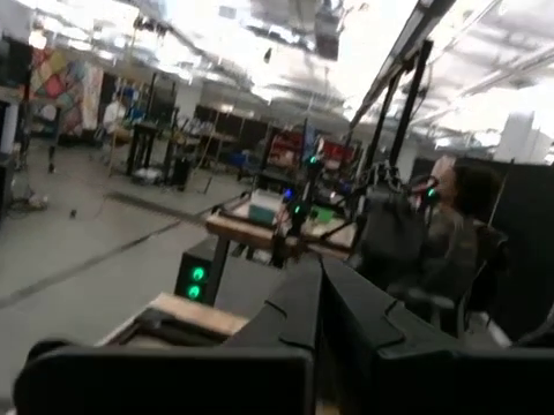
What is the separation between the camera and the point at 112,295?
254.9cm

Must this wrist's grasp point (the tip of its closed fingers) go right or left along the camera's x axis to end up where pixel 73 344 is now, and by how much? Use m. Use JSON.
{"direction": "left", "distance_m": 0.312}

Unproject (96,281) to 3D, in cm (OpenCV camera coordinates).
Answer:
(-128.3, 53.0, 268.5)

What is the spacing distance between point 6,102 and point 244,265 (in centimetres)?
342.8

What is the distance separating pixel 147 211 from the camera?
461.9 centimetres

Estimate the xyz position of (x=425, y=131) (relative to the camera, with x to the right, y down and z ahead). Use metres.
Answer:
(2.097, -1.068, 5.202)

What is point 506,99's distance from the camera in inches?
185.94

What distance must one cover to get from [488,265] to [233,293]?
1402 mm

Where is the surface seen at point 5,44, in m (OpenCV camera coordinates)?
(-2.677, -1.611, 3.749)

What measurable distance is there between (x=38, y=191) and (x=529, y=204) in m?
5.128

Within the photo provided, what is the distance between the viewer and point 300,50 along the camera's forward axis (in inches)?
204.69

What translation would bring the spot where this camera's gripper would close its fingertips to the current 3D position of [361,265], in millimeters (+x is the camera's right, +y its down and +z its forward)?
(85, 48, 323)

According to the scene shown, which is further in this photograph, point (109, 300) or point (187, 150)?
point (187, 150)

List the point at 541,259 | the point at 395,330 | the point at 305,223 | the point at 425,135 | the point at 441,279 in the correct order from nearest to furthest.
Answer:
the point at 395,330 < the point at 441,279 < the point at 305,223 < the point at 541,259 < the point at 425,135

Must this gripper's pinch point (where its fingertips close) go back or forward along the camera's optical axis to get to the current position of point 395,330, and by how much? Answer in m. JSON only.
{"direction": "back", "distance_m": 0.047}

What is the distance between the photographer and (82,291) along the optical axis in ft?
8.283

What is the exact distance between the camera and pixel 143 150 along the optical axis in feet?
19.203

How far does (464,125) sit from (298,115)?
2311mm

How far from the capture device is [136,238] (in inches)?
145.18

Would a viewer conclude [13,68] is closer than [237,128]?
Yes

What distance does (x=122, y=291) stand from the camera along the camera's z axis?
2651mm

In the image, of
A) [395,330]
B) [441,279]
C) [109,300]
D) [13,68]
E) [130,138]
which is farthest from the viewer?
[130,138]

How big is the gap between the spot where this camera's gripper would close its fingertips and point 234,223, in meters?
1.705

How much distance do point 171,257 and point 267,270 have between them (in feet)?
6.576

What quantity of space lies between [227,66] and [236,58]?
16.8 centimetres

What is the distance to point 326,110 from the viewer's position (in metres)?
5.409
